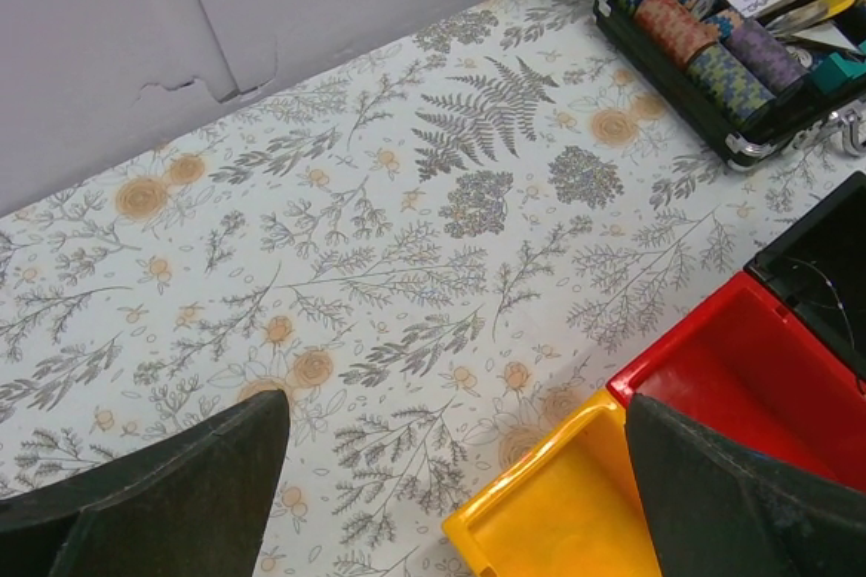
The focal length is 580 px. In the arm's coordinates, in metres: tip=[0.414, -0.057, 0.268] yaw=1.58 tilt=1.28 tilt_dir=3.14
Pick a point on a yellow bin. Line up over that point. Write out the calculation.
Yellow bin: at (555, 540)
Spot straight below the gripper: (449, 514)
Gap right in the image ≈ 0.067 m
Gap up in the image ≈ -0.016 m
Image right, in the arm's axes = (cos(yaw), sin(yaw)) = (cos(1.58), sin(1.58)) = (-0.009, 1.000)
Image up, in the arm's axes = (-sin(yaw), cos(yaw)) = (-1.000, -0.009)
Move = gap right · image right + gap up · image up = 0.067 · (-0.009, 1.000) + (-0.016) · (-1.000, -0.009) = (0.015, 0.067) m
New position = tip + move = (0.414, -0.057) + (0.015, 0.067) = (0.429, 0.010) m
Length of the move = √(0.015² + 0.067²) = 0.069 m
Lined up before moving (within 0.02 m)? 0.069 ≥ 0.02, so no
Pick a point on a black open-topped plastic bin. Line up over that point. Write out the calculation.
Black open-topped plastic bin: at (857, 269)
Spot straight below the gripper: (449, 514)
Gap right in the image ≈ 0.296 m
Gap up in the image ≈ 0.170 m
Image right, in the arm's axes = (cos(yaw), sin(yaw)) = (cos(1.58), sin(1.58)) = (-0.009, 1.000)
Image up, in the arm's axes = (-sin(yaw), cos(yaw)) = (-1.000, -0.009)
Move = gap right · image right + gap up · image up = 0.296 · (-0.009, 1.000) + 0.170 · (-1.000, -0.009) = (-0.173, 0.294) m
New position = tip + move = (0.414, -0.057) + (-0.173, 0.294) = (0.241, 0.237) m
Length of the move = √((-0.173)² + 0.294²) = 0.341 m
Lined up before moving (within 0.02 m)? 0.341 ≥ 0.02, so no
